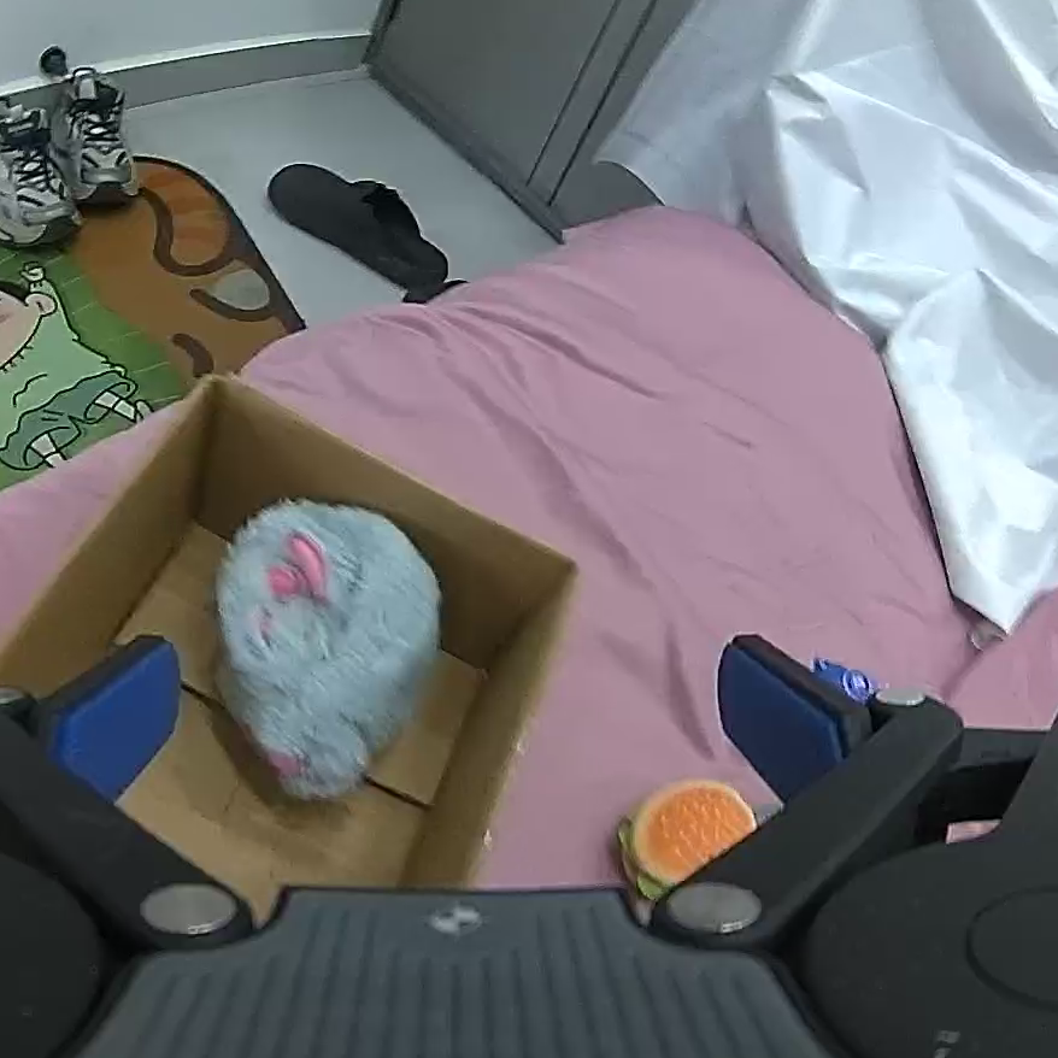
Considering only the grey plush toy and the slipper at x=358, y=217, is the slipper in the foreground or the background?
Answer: The background
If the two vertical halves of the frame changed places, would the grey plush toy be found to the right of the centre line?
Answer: Yes
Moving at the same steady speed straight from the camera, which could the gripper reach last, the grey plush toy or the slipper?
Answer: The slipper
